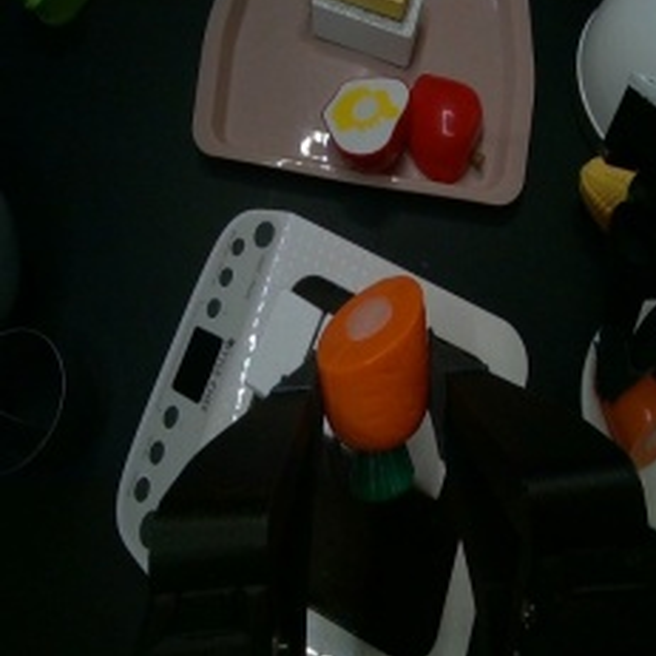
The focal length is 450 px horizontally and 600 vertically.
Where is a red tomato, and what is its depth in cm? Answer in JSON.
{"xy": [447, 126], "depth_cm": 27.0}
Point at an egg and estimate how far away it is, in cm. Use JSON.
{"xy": [364, 117], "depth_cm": 26.3}
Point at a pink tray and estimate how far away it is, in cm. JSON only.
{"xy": [257, 61], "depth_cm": 31.9}
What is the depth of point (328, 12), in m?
0.305
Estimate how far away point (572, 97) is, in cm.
31.4
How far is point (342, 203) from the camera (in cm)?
28.6
